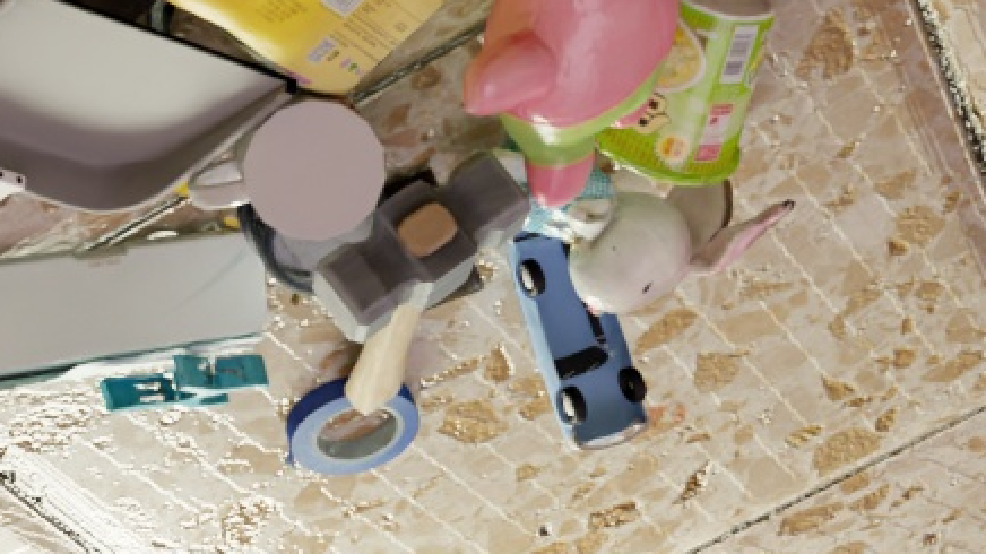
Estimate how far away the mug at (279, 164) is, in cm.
112.6
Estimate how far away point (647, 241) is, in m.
1.20
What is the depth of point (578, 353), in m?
1.30
